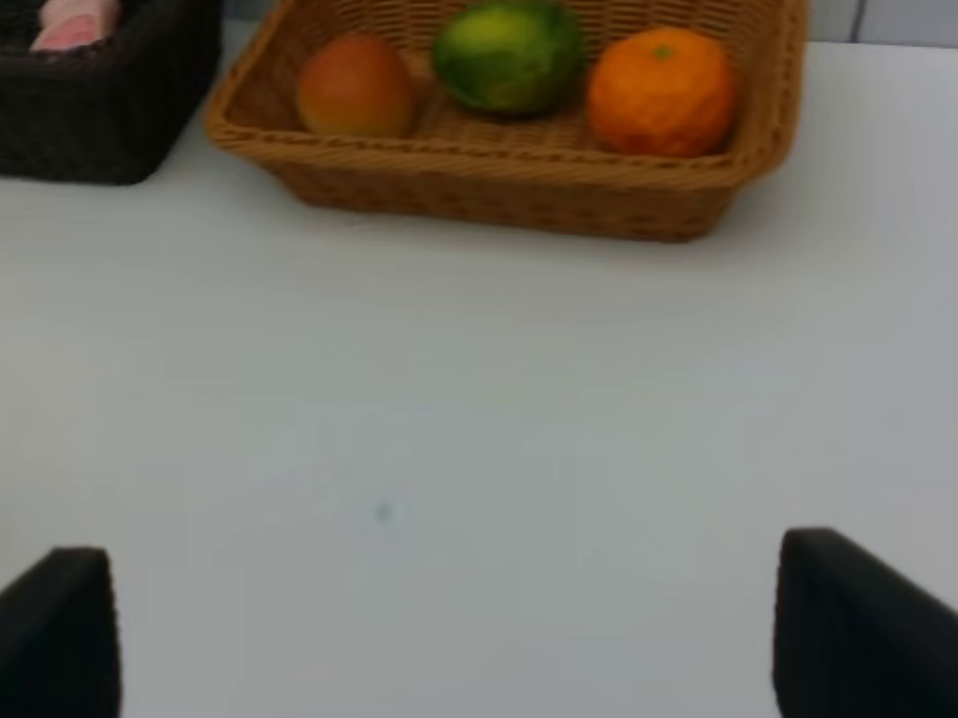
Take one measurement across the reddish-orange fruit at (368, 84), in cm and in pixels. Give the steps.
Real span ≈ 6.5 cm
Opposite edges: (298, 82), (414, 86)
Apparent span = √((414 − 298)² + (86 − 82)²) = 116 px
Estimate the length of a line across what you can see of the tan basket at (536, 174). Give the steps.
Real span ≈ 30.1 cm
Opposite edges: (217, 89), (799, 100)
Apparent span = √((799 − 217)² + (100 − 89)²) = 582 px
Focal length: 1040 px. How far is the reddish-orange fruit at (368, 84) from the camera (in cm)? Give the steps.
Depth = focal length × real span / apparent span = 1040 × 6.5 / 116 = 58.3 cm
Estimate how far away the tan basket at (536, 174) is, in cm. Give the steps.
Depth = focal length × real span / apparent span = 1040 × 30.1 / 582 = 53.8 cm
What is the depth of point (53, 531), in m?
0.466
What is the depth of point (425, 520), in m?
0.445
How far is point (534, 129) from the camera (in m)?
0.609
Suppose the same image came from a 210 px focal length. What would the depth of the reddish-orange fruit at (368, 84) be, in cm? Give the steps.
Depth = focal length × real span / apparent span = 210 × 6.5 / 116 = 11.8 cm
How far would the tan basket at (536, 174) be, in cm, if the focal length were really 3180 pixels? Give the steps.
Depth = focal length × real span / apparent span = 3180 × 30.1 / 582 = 164.5 cm
